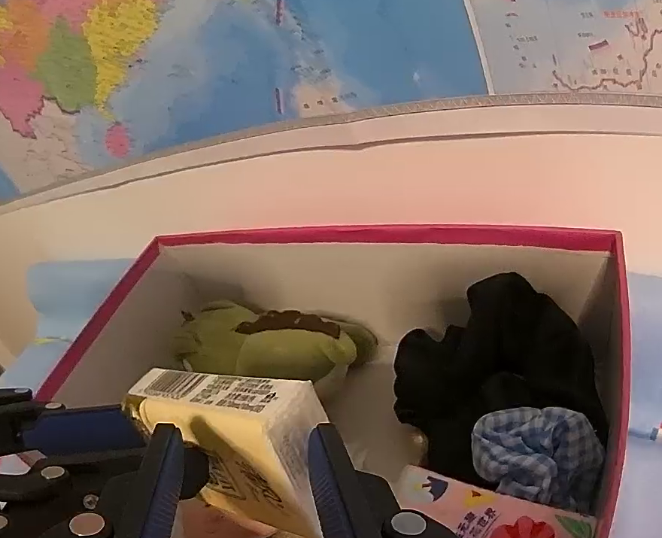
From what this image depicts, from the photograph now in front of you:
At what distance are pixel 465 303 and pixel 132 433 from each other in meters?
0.168

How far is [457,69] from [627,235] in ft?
0.384

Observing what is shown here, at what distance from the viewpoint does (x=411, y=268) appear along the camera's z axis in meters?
0.231

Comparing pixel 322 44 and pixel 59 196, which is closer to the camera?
pixel 322 44

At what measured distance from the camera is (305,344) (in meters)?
0.230

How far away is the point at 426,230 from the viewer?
21.0 cm

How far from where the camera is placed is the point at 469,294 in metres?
0.202

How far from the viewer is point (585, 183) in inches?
7.91

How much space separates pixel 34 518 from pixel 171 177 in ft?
0.943

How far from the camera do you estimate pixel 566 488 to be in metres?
0.145

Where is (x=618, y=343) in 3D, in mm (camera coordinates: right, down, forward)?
(107, 23, 145)

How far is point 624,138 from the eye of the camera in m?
0.177

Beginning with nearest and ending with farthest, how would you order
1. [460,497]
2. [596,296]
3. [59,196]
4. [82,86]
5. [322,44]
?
[460,497] < [596,296] < [322,44] < [82,86] < [59,196]

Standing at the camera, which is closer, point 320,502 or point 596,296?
point 320,502

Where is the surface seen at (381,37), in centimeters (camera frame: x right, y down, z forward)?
(2.8, -11.0, 20.1)

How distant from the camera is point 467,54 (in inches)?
7.45

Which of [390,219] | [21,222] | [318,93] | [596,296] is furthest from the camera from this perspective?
[21,222]

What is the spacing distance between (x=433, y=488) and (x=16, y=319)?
1.094 m

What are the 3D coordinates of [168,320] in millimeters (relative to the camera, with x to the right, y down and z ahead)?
(-114, 35, 311)

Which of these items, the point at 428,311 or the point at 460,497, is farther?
the point at 428,311

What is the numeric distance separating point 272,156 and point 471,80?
5.23 inches

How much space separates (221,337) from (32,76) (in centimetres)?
28.8

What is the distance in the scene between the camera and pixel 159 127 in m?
0.301
